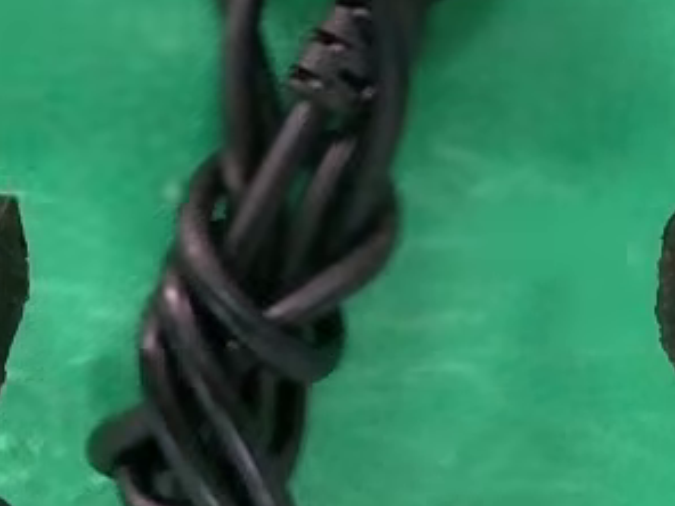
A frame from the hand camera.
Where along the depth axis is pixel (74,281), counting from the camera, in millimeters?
196 mm.
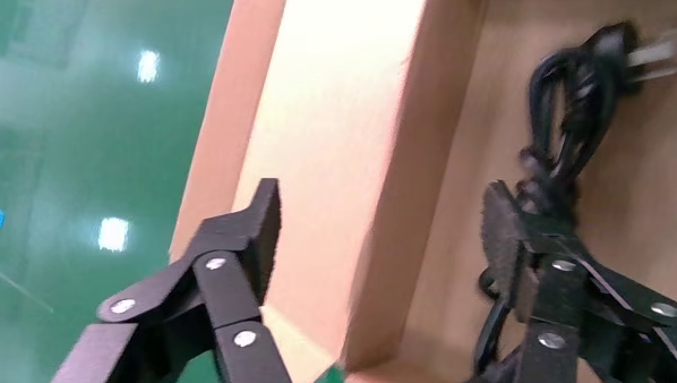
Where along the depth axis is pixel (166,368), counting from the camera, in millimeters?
111 mm.
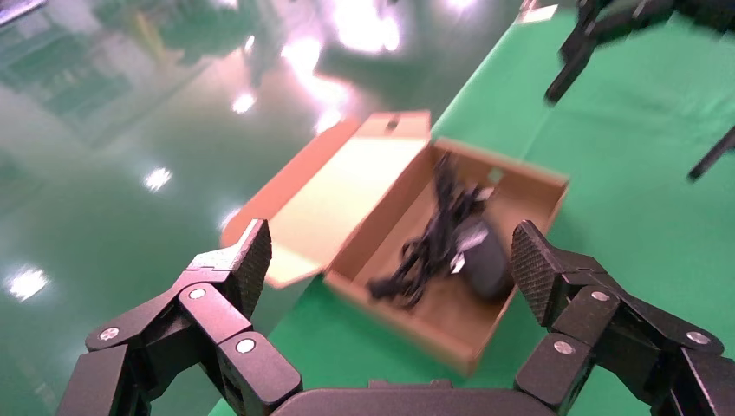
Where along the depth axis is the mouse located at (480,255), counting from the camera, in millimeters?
410 mm.
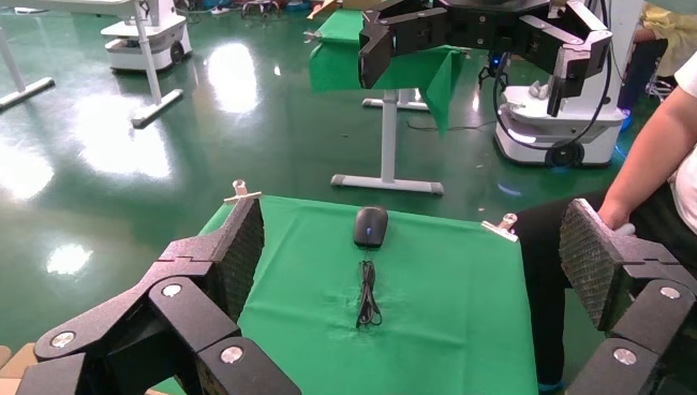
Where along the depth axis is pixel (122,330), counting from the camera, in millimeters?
103 mm.
